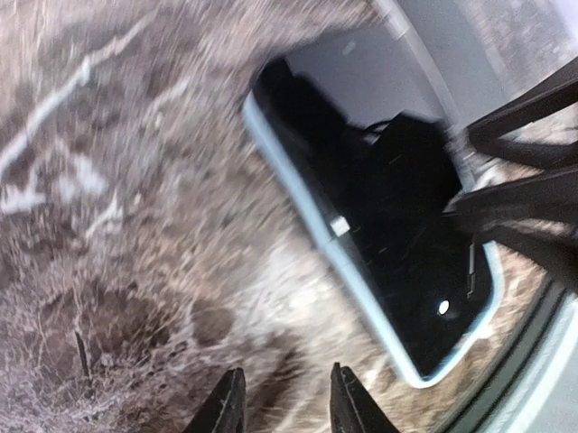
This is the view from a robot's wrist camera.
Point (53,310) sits 8.4 cm from the camera.
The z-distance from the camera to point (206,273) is 10.2 cm.
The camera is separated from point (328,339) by 11.4 cm.
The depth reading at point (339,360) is 11.5 cm.
